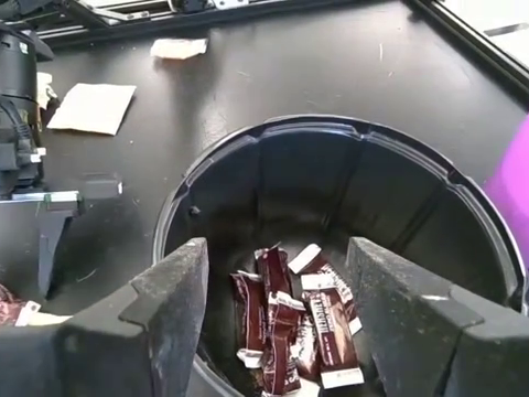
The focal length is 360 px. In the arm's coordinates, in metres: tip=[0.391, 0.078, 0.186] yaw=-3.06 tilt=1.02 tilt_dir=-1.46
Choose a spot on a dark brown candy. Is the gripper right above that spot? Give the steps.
Dark brown candy: at (247, 281)
Spot straight below the gripper: (270, 376)
Offset right in the image ≈ -0.016 m
Offset up in the image ≈ 0.069 m
Image right, in the arm's axes = (cos(yaw), sin(yaw)) = (cos(-3.06), sin(-3.06)) = (-0.997, -0.082)
Image up, in the arm's axes = (-sin(yaw), cos(yaw)) = (0.082, -0.997)
Move = offset right × image right + offset up × image up = -0.016 × (-0.997, -0.082) + 0.069 × (0.082, -0.997) = (0.022, -0.067) m
Target = tip + move = (0.391, 0.078) + (0.022, -0.067) = (0.413, 0.011) m
Distance to move = √(0.022² + (-0.067)²) = 0.071 m
Lined up (within 0.02 m)? 0.071 ≥ 0.02, so no
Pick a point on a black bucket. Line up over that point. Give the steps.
Black bucket: at (320, 180)
Spot straight below the gripper: (270, 376)
Offset right in the image ≈ 0.039 m
Offset up in the image ≈ 0.118 m
Image right, in the arm's axes = (cos(yaw), sin(yaw)) = (cos(-3.06), sin(-3.06)) = (-0.997, -0.082)
Image up, in the arm's axes = (-sin(yaw), cos(yaw)) = (0.082, -0.997)
Move = offset right × image right + offset up × image up = 0.039 × (-0.997, -0.082) + 0.118 × (0.082, -0.997) = (-0.029, -0.121) m
Target = tip + move = (0.391, 0.078) + (-0.029, -0.121) = (0.362, -0.043) m
Distance to move = √((-0.029)² + (-0.121)²) = 0.124 m
Lined up before moving (within 0.02 m)? 0.124 ≥ 0.02, so no
